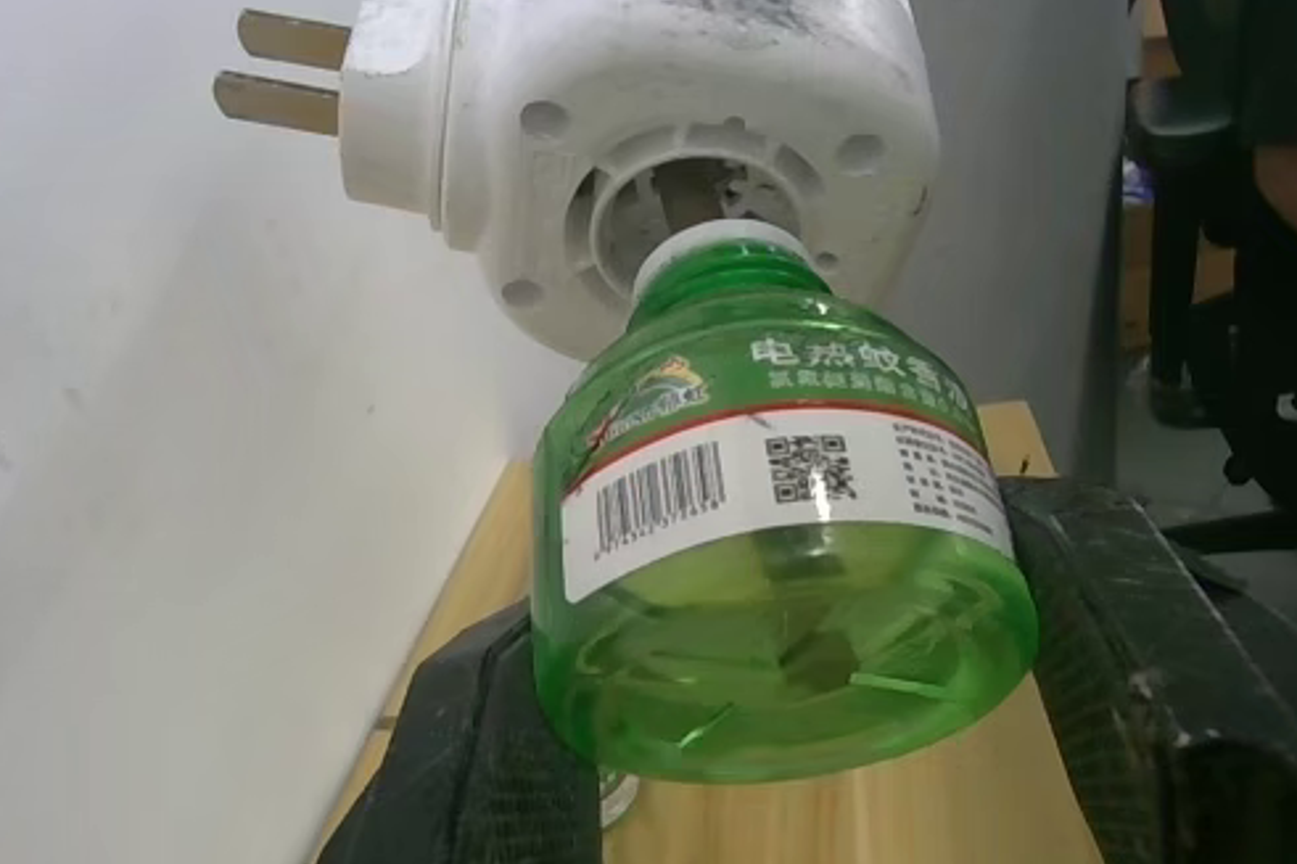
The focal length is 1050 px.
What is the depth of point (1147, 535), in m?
0.080
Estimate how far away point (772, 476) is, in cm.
7.6
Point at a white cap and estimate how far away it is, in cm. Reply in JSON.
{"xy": [717, 231], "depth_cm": 10.2}
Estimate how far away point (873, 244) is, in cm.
12.5
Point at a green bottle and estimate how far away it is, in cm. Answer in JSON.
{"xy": [812, 561], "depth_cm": 7.4}
